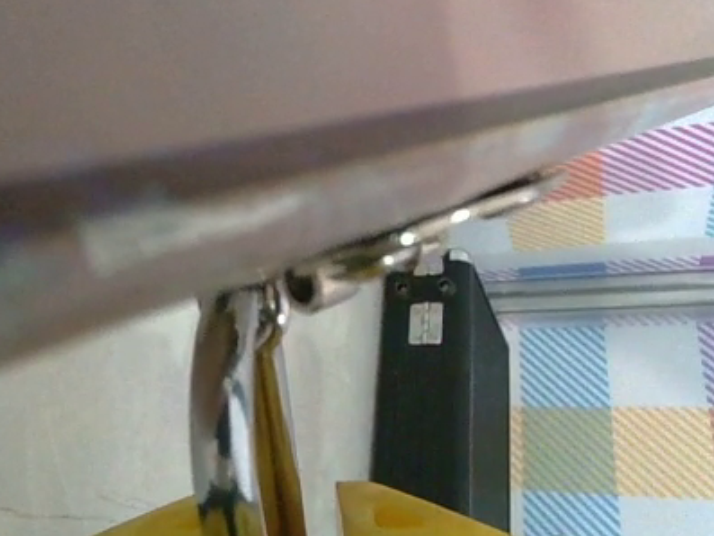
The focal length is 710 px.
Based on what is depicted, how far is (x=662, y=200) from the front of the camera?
64.8 centimetres

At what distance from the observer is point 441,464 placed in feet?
1.569

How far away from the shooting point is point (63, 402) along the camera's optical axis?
206 mm

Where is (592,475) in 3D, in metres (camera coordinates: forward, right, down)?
(0.729, 0.233, 0.206)

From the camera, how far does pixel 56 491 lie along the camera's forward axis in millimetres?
201

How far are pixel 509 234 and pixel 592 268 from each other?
112 millimetres

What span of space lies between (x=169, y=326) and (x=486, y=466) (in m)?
0.343

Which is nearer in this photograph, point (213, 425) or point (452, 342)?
point (213, 425)

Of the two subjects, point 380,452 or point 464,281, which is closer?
point 380,452

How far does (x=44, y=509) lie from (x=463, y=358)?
355mm

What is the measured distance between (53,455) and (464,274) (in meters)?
0.381

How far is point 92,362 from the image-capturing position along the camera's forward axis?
0.220 meters

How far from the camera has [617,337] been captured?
0.785 m

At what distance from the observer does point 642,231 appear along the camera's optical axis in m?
0.696

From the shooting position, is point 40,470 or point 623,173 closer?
point 40,470

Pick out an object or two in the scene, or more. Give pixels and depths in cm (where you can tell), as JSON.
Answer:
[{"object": "silvery shackle", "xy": [225, 432], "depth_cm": 5.6}, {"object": "pink tin", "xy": [261, 0]}, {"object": "latch", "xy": [342, 268]}]

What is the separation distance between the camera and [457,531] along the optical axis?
0.077m

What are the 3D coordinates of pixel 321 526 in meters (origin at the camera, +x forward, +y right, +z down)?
(0.403, -0.021, 0.146)
